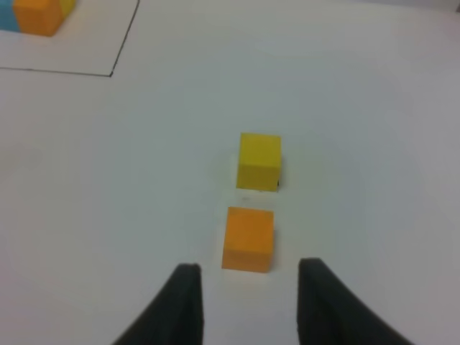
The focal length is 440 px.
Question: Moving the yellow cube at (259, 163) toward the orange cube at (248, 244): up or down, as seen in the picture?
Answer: down

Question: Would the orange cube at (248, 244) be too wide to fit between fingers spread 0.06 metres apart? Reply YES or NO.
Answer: NO

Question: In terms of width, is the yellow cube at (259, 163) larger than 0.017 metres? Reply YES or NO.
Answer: YES

